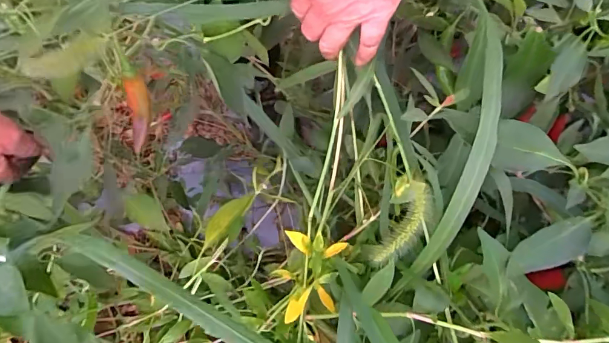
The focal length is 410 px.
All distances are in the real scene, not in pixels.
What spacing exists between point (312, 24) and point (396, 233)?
185 mm

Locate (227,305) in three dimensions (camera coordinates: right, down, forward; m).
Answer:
(-0.096, 0.168, 0.518)

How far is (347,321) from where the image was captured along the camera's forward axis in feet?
1.152

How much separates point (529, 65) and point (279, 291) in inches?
14.26

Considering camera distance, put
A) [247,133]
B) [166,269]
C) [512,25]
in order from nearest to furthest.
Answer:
[512,25] < [166,269] < [247,133]

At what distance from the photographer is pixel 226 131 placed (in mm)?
839

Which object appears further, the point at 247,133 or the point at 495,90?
the point at 247,133

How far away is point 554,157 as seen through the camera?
0.299 m

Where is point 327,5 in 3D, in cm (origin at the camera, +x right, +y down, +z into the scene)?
(1.8, -12.8, 31.9)

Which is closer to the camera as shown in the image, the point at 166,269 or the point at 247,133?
the point at 166,269

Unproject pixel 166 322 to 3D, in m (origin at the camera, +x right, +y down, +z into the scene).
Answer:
(-0.183, 0.200, 0.550)

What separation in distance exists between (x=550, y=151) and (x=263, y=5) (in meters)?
0.267

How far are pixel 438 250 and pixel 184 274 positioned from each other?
1.148 feet

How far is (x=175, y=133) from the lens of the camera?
606mm

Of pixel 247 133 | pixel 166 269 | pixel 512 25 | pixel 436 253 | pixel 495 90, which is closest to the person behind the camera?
pixel 495 90

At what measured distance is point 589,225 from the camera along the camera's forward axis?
0.295 meters

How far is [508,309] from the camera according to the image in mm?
304

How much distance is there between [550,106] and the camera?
38.6cm

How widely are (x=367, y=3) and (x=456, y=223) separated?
180mm

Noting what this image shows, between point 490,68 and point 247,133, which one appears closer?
point 490,68

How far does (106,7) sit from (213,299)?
367mm

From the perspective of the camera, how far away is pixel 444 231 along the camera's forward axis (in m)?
0.324

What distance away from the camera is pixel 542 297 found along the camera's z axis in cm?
30.7
